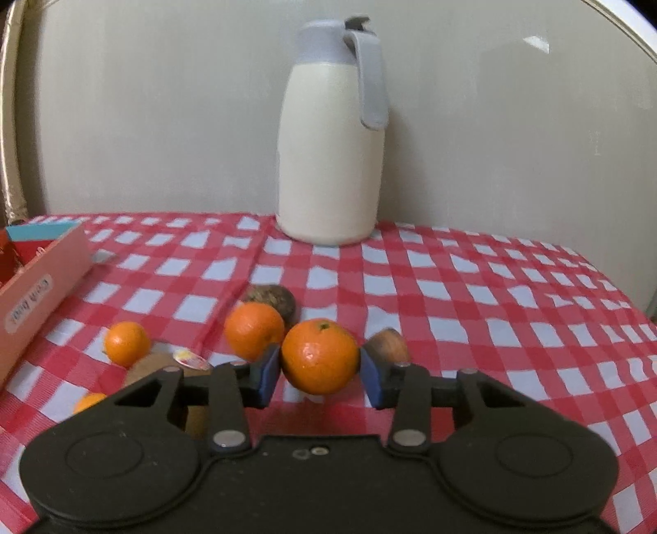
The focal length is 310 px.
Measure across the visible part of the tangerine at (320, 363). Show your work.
Real size ≈ 3.3 cm
Endpoints: (320, 318), (320, 395)
Size in the image = 395 - 318 = 77 px
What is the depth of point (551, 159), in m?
0.39
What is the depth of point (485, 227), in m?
0.46
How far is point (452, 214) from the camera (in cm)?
45.7
